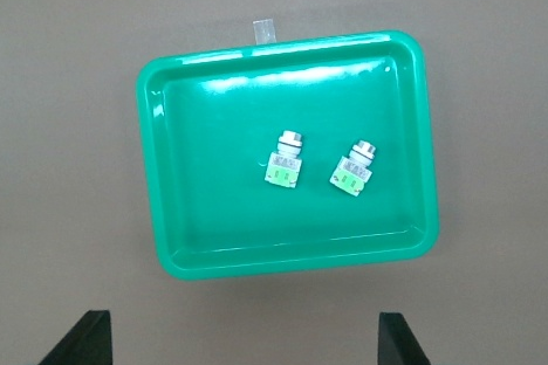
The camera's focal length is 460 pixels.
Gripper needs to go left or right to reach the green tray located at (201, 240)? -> Left
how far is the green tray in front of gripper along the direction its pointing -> 39.0 centimetres
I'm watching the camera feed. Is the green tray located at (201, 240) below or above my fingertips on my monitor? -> Above
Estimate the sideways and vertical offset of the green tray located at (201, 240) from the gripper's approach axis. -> Left: 8.1 centimetres and down: 8.2 centimetres
